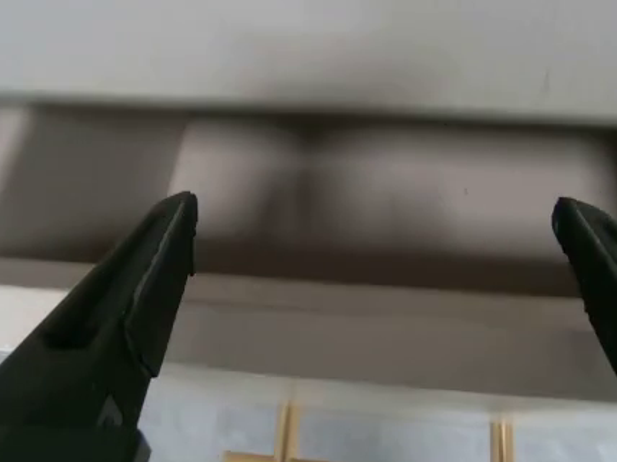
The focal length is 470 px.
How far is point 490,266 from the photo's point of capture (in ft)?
1.06

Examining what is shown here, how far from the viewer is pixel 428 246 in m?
0.34

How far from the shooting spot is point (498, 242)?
330 millimetres

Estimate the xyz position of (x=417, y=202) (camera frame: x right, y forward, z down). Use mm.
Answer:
(83, 351, -22)

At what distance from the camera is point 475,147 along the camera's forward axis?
36.5cm

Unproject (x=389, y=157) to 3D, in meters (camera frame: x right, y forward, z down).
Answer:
(0.065, 0.370, -0.059)

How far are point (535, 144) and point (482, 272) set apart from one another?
119mm

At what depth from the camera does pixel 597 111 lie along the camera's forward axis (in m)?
0.17

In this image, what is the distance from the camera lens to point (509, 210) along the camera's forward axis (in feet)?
1.11

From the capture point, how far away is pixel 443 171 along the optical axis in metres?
0.36

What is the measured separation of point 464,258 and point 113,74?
0.25 m

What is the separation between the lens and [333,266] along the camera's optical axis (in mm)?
337

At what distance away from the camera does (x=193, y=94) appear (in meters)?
0.18

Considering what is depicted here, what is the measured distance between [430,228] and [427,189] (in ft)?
0.11

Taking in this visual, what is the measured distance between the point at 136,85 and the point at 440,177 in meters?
0.25

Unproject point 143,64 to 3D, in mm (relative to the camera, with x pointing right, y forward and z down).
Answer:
(-56, 164, -57)
